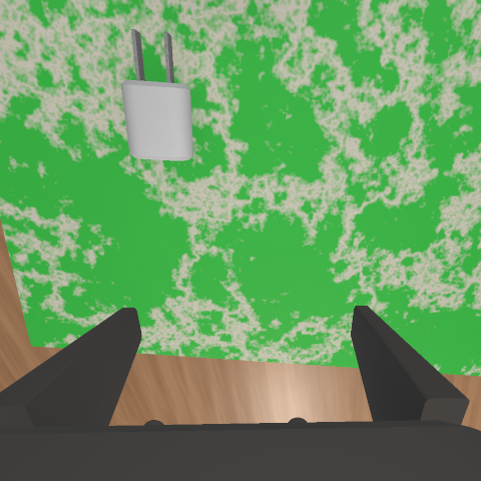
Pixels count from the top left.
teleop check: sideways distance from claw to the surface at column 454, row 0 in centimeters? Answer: right by 9
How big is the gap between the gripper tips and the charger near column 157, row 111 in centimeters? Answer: 10
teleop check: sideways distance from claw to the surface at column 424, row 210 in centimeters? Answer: right by 10
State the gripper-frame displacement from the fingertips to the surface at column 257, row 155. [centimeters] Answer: right by 1, up by 7, forward by 4
